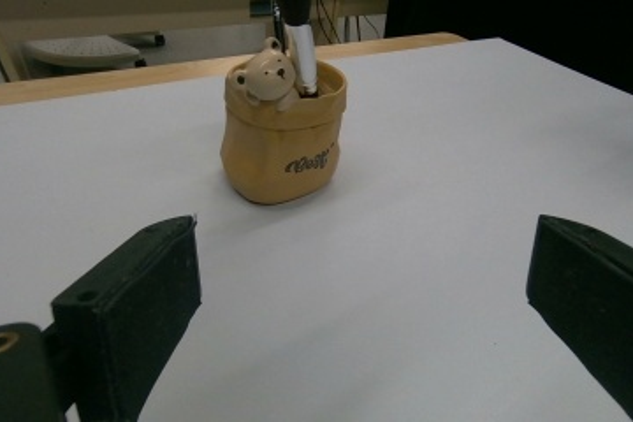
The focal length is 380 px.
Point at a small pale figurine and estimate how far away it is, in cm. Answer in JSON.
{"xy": [268, 74], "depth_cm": 20.0}
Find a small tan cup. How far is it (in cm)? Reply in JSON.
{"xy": [280, 145], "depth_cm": 23.5}
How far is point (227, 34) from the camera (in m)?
2.208
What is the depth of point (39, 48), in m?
1.535
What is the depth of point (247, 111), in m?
0.225
